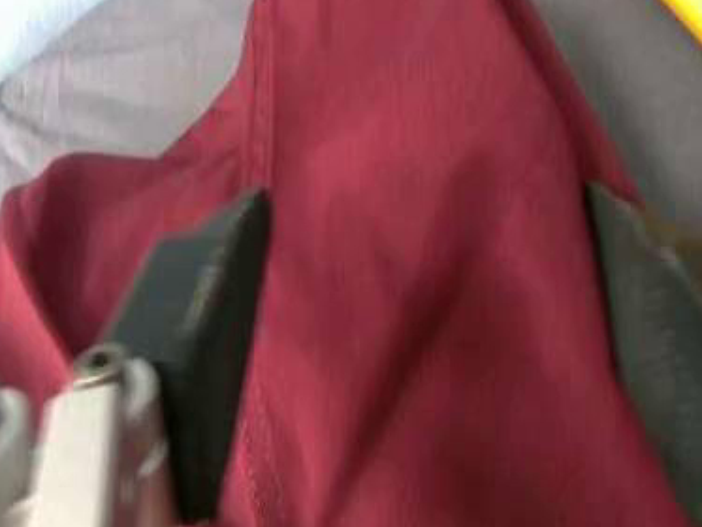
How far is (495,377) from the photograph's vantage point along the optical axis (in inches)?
6.05

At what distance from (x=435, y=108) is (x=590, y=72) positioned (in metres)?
0.051

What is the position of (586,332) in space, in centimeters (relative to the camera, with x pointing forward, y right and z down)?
(14.4, 5.6, 1.2)

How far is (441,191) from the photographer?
17.3cm

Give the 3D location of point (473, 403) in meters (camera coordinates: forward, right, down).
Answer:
(0.154, 0.031, 0.026)

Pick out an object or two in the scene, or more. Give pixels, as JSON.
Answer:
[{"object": "red garment", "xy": [394, 270]}]

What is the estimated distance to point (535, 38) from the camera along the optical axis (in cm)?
18.7

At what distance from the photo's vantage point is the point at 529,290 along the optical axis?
15.3 cm

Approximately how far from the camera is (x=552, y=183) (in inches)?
6.29

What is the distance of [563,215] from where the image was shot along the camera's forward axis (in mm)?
156

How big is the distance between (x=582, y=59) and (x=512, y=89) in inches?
1.33

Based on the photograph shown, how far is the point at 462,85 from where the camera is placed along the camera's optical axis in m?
0.181

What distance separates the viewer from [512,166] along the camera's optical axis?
0.166 metres
